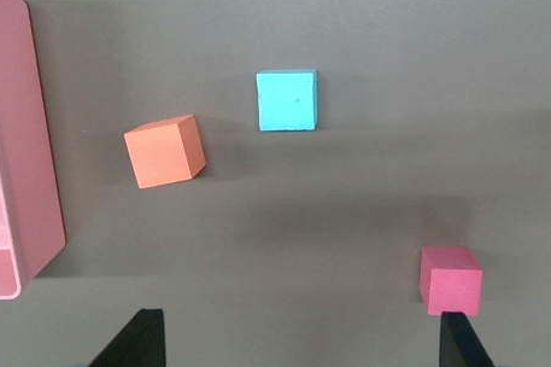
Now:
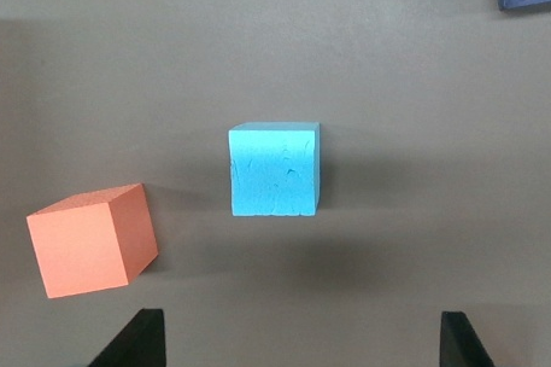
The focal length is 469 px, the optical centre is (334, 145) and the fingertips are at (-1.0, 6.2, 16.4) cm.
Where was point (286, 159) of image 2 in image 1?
[294, 92]
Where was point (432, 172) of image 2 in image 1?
[395, 103]
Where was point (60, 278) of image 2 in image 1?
[147, 174]
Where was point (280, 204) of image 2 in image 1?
[291, 122]
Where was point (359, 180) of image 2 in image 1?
[344, 107]
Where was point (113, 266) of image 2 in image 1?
[182, 166]
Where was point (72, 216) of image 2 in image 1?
[154, 133]
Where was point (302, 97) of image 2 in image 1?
[303, 52]
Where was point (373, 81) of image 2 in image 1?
[353, 39]
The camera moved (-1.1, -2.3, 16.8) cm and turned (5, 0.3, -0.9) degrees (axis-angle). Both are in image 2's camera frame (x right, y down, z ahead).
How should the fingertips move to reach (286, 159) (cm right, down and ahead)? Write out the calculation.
Same point in image 1: (294, 92)
Lens distortion: small
Corrected for the turn = (294, 92) rotated by (-5, -0.3, 0.9) degrees = (292, 132)
Parallax in y = 132 - 159 = -27 px
Pixels from centre = 132 - 145 = -13 px
Depth = (focal length × move down - pixels from centre × move ahead) / parallax = (469 × (-2.3) - (-13) × 16.8) / (-27) = (-1078.7 - (-218.4)) / (-27) = -860.3 / (-27) = 31.9 cm
Right of the camera = (x - centre x) × depth / focal length = (286 - 334) × 31.9 / 469 = -3.3 cm
Down from the camera = (y - centre y) × depth / focal length = (159 - 145) × 31.9 / 469 = 1.0 cm
From the fingertips = (right, down, depth) - fingertips = (-3.3, 1.0, 31.9) - (-1.0, 6.2, 16.4) = (-2.3, -5.2, 15.5) cm
Would closing now pinch that exact spot? no
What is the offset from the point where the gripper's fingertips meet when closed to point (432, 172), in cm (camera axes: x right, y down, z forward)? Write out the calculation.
Same point in image 1: (395, 103)
Lens distortion: small
Corrected for the turn = (395, 103) rotated by (-5, -0.3, 0.9) degrees = (393, 145)
Parallax in x = 393 - 432 = -39 px
Pixels from centre = 393 - 334 = 59 px
Depth = (focal length × move right - pixels from centre × move ahead) / parallax = (469 × (-1.1) - 59 × 16.8) / (-39) = (-515.9 - 991.2) / (-39) = -1507.1 / (-39) = 38.6 cm
Right of the camera = (x - centre x) × depth / focal length = (432 - 334) × 38.6 / 469 = 8.1 cm
Down from the camera = (y - centre y) × depth / focal length = (172 - 145) × 38.6 / 469 = 2.2 cm
From the fingertips = (right, down, depth) - fingertips = (8.1, 2.2, 38.6) - (-1.0, 6.2, 16.4) = (9.1, -4.0, 22.2) cm
Would closing now pinch that exact spot? no
